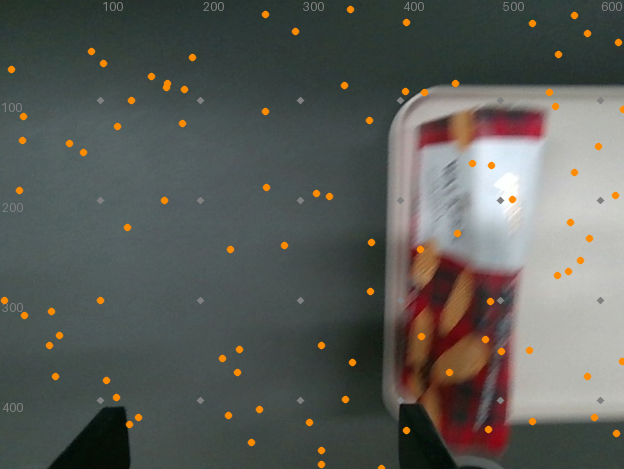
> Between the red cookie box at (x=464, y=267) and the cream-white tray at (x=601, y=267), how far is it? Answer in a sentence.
The segment joining the cream-white tray at (x=601, y=267) and the red cookie box at (x=464, y=267) has a length of 7.0 inches.
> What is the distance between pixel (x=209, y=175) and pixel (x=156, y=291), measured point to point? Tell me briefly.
The Euclidean distance from pixel (x=209, y=175) to pixel (x=156, y=291) measures 4.0 inches.
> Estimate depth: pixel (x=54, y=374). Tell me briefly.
The camera sees pixel (x=54, y=374) at a depth of 14.4 inches.
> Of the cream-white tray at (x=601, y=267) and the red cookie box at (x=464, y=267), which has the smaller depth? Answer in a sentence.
Of the cream-white tray at (x=601, y=267) and the red cookie box at (x=464, y=267), nearest the camera position is the red cookie box.
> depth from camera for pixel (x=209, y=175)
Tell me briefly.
The depth of pixel (x=209, y=175) is 14.1 inches.
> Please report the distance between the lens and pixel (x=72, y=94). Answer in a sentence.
The estimated depth of pixel (x=72, y=94) from the camera is 13.5 inches.
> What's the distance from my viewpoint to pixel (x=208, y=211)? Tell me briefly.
The depth of pixel (x=208, y=211) is 14.2 inches.
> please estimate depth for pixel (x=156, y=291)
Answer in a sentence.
From where the picture was taken, pixel (x=156, y=291) is about 14.3 inches away.
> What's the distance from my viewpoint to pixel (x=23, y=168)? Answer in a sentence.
Relative to the camera, pixel (x=23, y=168) sits at a depth of 13.6 inches.
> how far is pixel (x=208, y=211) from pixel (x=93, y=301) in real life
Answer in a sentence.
The direct distance between pixel (x=93, y=301) and pixel (x=208, y=211) works out to 4.7 inches.
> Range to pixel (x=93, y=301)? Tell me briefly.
Measured from the camera, pixel (x=93, y=301) is 14.2 inches away.
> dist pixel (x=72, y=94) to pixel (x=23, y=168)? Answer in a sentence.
The actual distance between pixel (x=72, y=94) and pixel (x=23, y=168) is close to 2.6 inches.
